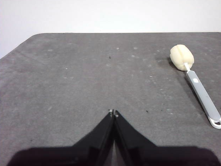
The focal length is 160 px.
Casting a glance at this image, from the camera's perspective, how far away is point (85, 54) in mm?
528

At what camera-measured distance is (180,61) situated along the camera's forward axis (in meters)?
0.419

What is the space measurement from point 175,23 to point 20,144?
2.345 feet

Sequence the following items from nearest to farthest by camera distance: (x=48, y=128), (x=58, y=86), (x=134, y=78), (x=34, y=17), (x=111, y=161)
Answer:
1. (x=111, y=161)
2. (x=48, y=128)
3. (x=58, y=86)
4. (x=134, y=78)
5. (x=34, y=17)

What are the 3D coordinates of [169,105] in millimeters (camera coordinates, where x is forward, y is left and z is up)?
(313, -115, -45)

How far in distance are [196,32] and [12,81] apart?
0.734 meters

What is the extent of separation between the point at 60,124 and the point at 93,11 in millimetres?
542

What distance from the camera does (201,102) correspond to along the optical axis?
30.7 cm

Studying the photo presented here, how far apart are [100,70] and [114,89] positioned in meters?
0.096

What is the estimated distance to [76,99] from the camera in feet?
1.090

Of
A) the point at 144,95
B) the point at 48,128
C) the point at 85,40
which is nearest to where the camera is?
the point at 48,128

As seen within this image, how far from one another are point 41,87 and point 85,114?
0.141 meters

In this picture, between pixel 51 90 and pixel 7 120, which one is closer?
pixel 7 120

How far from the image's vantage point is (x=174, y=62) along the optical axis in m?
0.435

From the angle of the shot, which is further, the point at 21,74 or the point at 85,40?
the point at 85,40

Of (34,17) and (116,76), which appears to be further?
(34,17)

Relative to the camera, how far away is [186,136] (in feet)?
0.827

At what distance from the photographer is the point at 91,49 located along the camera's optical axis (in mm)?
558

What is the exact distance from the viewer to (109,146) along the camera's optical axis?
0.108m

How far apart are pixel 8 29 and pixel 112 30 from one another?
453 millimetres

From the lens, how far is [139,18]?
0.689 metres

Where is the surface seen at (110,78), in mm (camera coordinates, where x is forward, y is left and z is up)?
(402, -1, 12)

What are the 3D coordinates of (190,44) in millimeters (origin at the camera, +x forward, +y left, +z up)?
(597, -299, 144)
